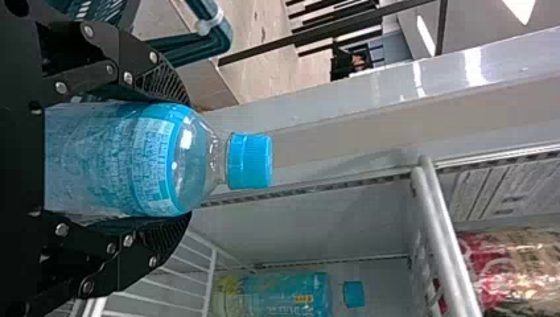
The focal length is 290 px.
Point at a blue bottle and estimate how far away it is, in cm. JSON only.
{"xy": [140, 159], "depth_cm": 13.7}
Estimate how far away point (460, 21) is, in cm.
361.0
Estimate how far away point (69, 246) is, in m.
0.100
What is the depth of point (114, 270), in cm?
11.9
